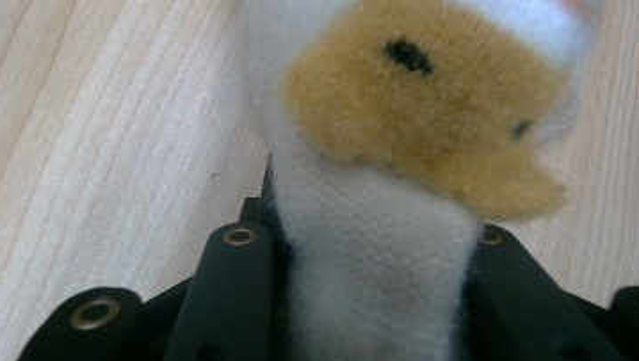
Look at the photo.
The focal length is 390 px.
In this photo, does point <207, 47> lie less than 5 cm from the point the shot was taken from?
no
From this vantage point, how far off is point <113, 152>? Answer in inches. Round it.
I'd say 4 in.
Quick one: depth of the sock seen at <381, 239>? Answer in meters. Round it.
About 0.07 m from the camera.
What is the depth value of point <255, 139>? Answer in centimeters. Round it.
About 12 cm.
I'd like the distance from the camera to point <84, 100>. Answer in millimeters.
I'd say 117 mm.
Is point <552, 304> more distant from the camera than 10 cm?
no
